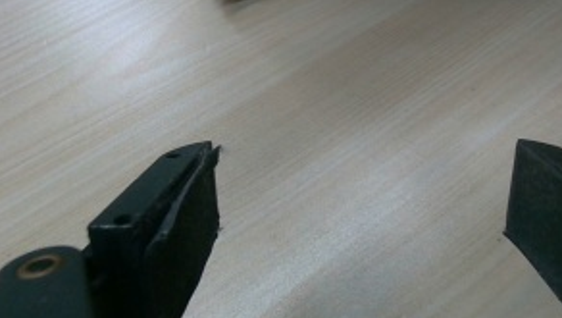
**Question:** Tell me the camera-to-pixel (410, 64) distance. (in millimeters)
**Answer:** 182mm

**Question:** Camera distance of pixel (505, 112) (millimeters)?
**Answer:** 160mm

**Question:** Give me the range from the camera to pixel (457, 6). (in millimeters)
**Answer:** 194mm

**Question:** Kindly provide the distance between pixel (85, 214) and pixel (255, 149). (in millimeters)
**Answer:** 69mm

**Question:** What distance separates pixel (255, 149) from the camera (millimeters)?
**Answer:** 174mm

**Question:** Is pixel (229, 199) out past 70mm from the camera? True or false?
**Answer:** true

